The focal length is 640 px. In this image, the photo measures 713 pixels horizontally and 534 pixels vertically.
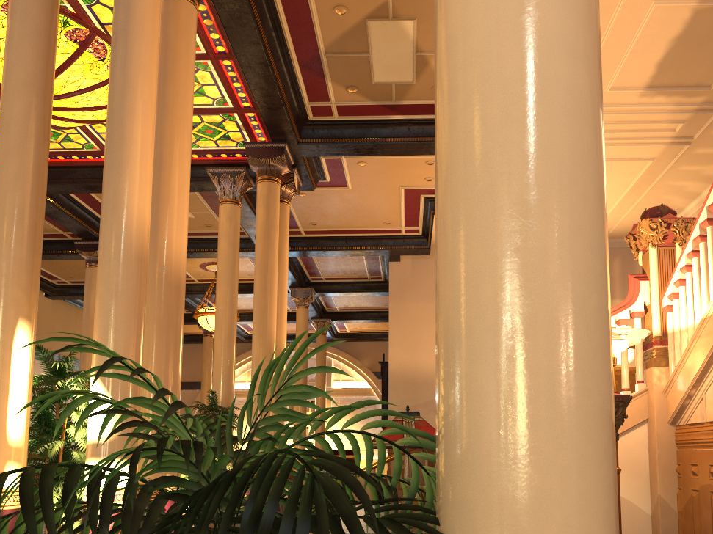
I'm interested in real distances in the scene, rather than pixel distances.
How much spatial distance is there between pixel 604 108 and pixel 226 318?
6693 millimetres

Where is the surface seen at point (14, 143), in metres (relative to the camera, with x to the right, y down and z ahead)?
(-2.57, -0.89, 5.26)

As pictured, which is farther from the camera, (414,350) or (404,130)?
(414,350)

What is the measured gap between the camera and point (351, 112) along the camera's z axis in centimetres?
1006

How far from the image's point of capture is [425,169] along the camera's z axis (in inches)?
464

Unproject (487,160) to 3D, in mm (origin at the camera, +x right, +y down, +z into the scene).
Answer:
(245, -197, 1235)

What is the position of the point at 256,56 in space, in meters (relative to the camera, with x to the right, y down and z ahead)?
(-1.20, -2.47, 8.32)

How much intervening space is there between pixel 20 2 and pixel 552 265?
569 centimetres

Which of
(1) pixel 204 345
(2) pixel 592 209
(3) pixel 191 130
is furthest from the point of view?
(1) pixel 204 345

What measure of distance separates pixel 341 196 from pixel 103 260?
835 cm

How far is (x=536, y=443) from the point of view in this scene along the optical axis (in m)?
1.05

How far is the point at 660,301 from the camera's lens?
5309 mm

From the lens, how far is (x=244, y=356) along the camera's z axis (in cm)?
2676

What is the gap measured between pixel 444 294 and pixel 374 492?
0.60 metres

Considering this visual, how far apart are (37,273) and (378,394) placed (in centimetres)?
2162

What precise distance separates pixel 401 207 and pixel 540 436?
12510 millimetres

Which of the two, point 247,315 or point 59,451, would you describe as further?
point 247,315

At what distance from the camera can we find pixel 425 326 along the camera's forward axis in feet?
50.7

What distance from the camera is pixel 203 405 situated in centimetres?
952

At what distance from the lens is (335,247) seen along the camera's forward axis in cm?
1523

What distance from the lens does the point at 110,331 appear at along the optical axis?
4.77 metres

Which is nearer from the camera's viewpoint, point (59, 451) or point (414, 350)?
point (59, 451)

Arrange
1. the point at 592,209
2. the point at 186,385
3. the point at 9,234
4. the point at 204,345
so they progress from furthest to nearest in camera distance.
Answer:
1. the point at 186,385
2. the point at 204,345
3. the point at 9,234
4. the point at 592,209
